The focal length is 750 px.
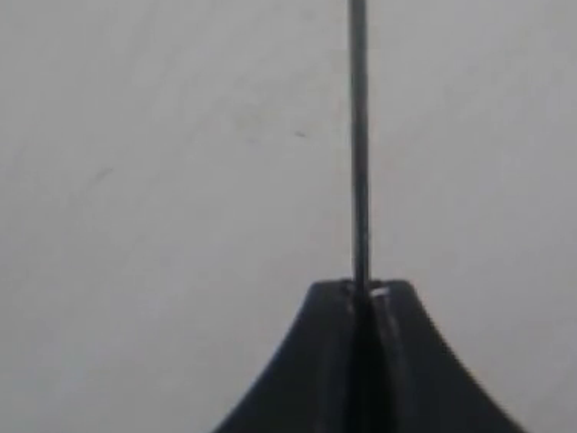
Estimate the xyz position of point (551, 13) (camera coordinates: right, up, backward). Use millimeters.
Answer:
(69, 53, -189)

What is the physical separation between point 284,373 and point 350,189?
4.62 inches

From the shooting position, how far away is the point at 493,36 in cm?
19.2

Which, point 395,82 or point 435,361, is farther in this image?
point 395,82

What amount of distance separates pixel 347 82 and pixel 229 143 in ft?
0.118

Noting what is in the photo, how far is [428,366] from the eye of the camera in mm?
90

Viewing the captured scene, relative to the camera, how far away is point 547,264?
203 millimetres

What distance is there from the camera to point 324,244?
20.8 cm

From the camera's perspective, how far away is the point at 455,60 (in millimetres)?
194

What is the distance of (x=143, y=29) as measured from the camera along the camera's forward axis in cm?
20.0

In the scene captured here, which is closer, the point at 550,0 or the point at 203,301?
the point at 550,0

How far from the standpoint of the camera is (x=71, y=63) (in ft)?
0.670

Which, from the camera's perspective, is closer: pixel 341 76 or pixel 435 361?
pixel 435 361

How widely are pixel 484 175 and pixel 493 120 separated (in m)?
0.015

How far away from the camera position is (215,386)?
0.717 ft

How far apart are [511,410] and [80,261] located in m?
0.125

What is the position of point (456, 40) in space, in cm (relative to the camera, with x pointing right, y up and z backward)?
(4.4, 4.6, -19.3)
